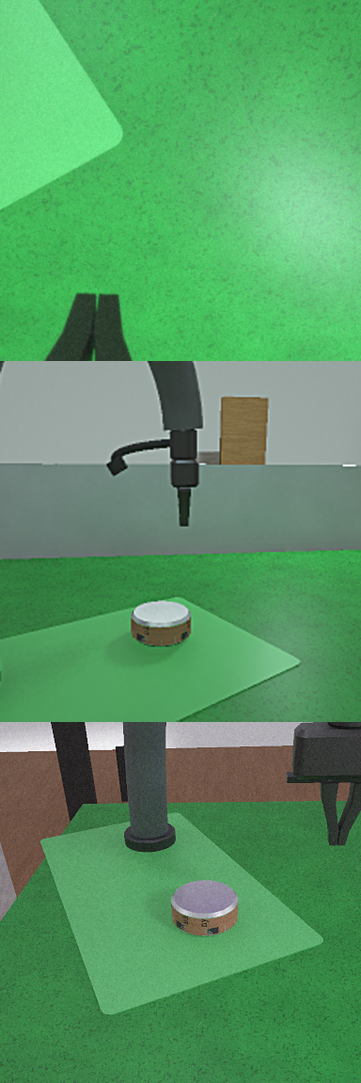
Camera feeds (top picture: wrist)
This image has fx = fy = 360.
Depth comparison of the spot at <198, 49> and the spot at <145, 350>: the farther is the spot at <145, 350>.
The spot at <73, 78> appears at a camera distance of 21.2 cm.
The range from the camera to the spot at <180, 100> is 23.1 cm.
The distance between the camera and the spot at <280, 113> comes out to 24.5 cm.
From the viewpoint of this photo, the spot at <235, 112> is 24.1 cm away.
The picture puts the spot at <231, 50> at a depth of 22.0 cm.
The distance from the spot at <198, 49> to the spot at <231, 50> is 2.0 cm.
